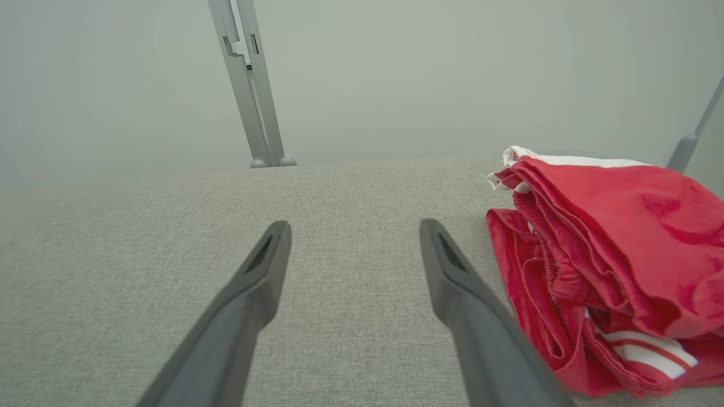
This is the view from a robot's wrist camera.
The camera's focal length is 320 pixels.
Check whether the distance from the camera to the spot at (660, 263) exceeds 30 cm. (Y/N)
N

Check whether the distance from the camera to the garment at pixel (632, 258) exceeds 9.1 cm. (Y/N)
Y

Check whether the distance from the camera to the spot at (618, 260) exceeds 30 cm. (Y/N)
N

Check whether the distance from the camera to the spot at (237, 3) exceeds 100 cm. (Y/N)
N

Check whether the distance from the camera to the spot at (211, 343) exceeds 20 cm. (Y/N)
N

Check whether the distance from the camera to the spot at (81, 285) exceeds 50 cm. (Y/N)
N

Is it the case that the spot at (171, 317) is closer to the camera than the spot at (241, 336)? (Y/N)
N

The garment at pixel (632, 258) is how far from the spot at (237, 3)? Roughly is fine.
68 cm

